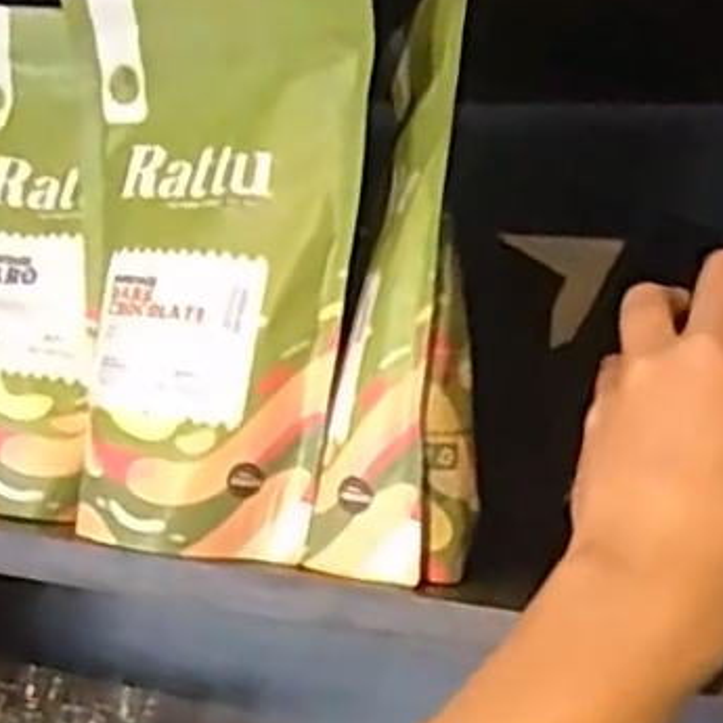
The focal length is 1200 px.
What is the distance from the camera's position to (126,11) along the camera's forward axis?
0.52 meters

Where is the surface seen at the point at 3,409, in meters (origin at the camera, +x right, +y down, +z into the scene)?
(-0.161, 0.022, 0.534)

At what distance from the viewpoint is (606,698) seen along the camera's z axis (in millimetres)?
346

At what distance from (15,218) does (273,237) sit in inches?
6.51

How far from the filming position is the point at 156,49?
51.8cm

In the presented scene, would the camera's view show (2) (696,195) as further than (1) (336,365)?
Yes

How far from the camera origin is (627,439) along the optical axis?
16.11 inches

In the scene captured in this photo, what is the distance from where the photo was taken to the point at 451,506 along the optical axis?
0.46 meters

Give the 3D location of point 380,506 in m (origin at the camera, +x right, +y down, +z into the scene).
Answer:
(0.007, 0.055, 0.450)

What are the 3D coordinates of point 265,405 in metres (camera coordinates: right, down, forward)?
(-0.038, 0.017, 0.467)

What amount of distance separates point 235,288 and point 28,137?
0.17 m

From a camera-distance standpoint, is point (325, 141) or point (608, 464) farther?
point (325, 141)

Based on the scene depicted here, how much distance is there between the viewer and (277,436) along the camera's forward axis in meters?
0.47

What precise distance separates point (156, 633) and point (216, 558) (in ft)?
1.15

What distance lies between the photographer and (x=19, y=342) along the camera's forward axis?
54.3 centimetres

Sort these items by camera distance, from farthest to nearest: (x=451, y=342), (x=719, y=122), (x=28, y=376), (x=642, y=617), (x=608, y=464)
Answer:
(x=719, y=122) > (x=28, y=376) > (x=451, y=342) > (x=608, y=464) > (x=642, y=617)

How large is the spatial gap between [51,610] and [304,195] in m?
0.45

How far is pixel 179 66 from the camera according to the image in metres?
0.51

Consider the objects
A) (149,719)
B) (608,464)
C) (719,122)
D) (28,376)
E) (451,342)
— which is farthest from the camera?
(149,719)

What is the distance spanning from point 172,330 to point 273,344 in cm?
4.3

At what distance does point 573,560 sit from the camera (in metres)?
0.38

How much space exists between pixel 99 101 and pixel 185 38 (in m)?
0.05

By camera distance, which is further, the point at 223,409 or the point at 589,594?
the point at 223,409
